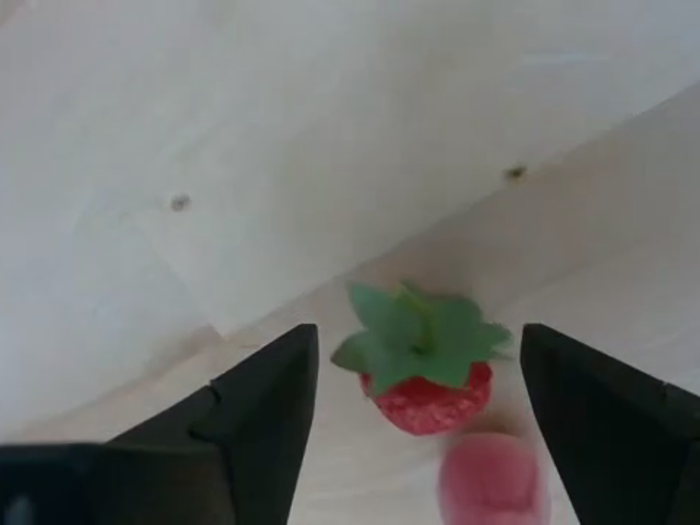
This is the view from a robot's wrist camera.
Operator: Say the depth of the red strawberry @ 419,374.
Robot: 11.9 centimeters
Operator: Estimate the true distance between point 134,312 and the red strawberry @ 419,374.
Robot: 8.5 centimeters
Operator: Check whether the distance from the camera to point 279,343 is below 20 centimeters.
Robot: yes
